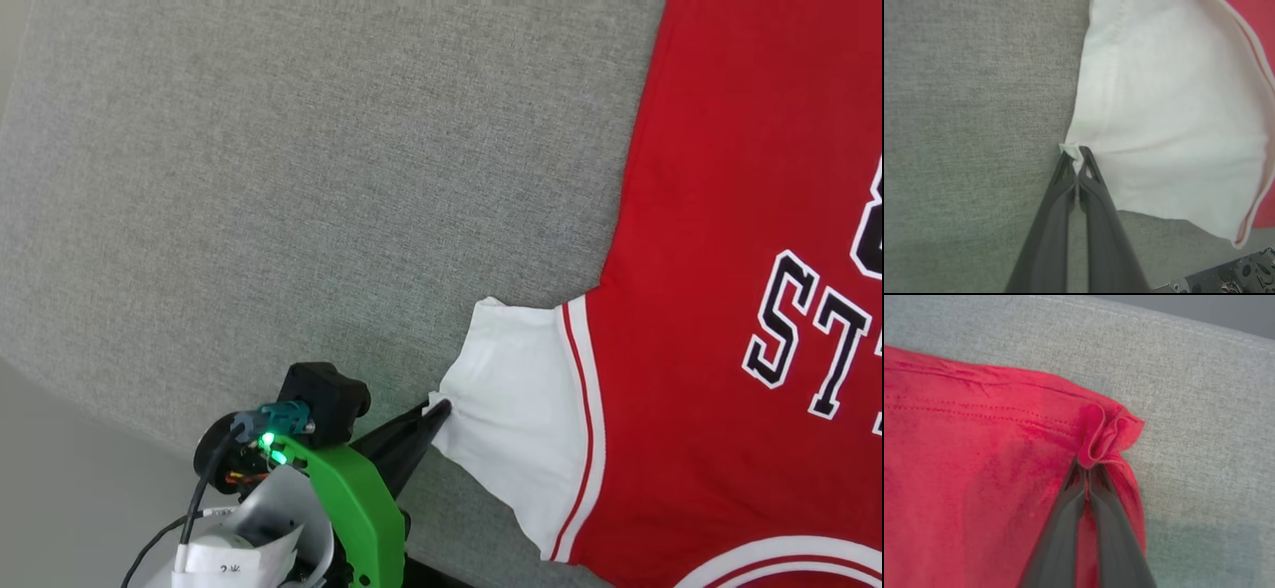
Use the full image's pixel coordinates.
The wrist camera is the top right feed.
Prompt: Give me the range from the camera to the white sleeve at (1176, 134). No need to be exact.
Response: 4in

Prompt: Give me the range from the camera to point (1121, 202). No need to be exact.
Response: 4in

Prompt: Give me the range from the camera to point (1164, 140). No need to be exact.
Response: 4in

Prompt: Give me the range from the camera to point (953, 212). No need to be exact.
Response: 3in

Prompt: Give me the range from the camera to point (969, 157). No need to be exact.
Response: 3in

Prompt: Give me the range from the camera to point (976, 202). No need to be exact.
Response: 4in

